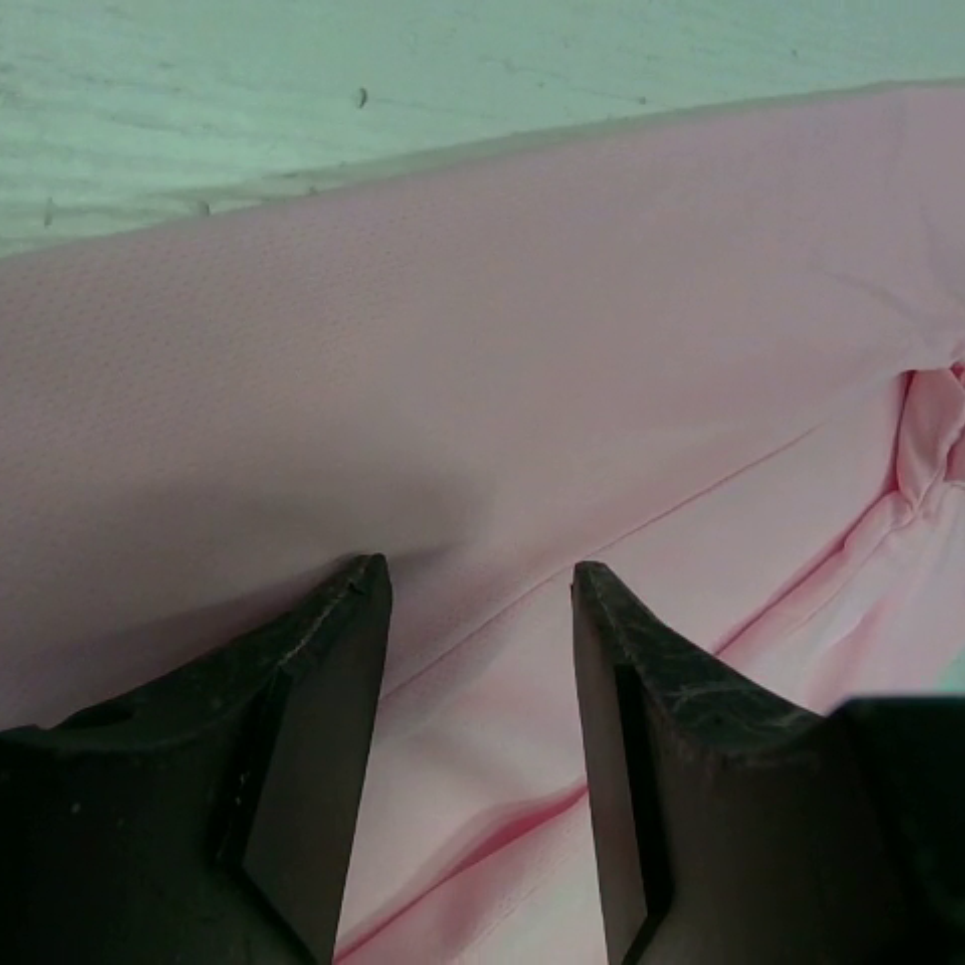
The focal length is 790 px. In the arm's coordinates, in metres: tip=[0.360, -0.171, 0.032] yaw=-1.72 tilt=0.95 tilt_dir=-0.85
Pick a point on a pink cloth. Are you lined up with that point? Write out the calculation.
Pink cloth: pixel (740, 356)
Going straight down, the gripper lands at: (425, 559)
Gap right in the image: about 0.102 m
Gap up in the image: about 0.038 m
Image right, in the arm's axes = (cos(yaw), sin(yaw)) = (cos(-1.72), sin(-1.72)) = (-0.149, -0.989)
Image up, in the arm's axes = (-sin(yaw), cos(yaw)) = (0.989, -0.149)
Move = gap right * image right + gap up * image up = 0.102 * (-0.149, -0.989) + 0.038 * (0.989, -0.149) = (0.022, -0.107) m
Target = tip + move = (0.360, -0.171) + (0.022, -0.107) = (0.382, -0.278) m
Distance to move = sqrt(0.022^2 + (-0.107)^2) = 0.109 m
Lined up (within 0.02 m)? 0.109 >= 0.02, so no
